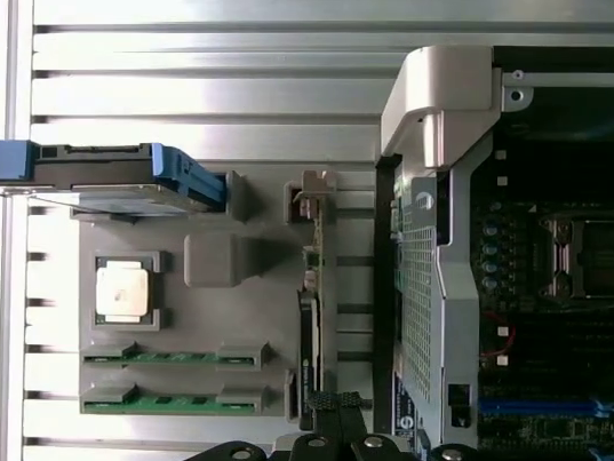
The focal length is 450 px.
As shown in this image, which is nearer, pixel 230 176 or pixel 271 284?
pixel 230 176

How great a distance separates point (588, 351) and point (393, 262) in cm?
16.7

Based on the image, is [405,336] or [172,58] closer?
[405,336]

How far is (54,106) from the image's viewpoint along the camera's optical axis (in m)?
0.397

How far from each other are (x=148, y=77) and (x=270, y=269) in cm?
19.9

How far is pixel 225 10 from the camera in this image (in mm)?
394

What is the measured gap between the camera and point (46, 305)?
392mm

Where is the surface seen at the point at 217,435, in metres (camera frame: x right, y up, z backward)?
(-0.075, -0.172, -0.374)

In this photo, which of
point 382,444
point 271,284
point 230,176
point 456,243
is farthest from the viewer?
point 271,284

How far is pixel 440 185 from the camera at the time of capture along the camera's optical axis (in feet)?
0.742

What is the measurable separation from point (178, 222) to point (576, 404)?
0.348 meters

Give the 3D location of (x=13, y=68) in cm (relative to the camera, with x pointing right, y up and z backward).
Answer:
(-26.2, 14.5, -40.4)

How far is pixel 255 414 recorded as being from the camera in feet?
1.145

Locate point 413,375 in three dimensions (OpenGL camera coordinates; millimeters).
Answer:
(66, -90, -276)

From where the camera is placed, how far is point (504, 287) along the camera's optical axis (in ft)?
1.149

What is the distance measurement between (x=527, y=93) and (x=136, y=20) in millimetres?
337

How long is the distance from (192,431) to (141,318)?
10.6 centimetres

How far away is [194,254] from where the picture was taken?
0.781 feet

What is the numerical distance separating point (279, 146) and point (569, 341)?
28.1 centimetres

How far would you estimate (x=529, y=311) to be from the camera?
348mm

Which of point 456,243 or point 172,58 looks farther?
point 172,58

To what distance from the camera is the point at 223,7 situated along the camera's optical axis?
0.394 m

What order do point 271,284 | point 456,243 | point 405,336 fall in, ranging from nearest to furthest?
point 456,243
point 405,336
point 271,284
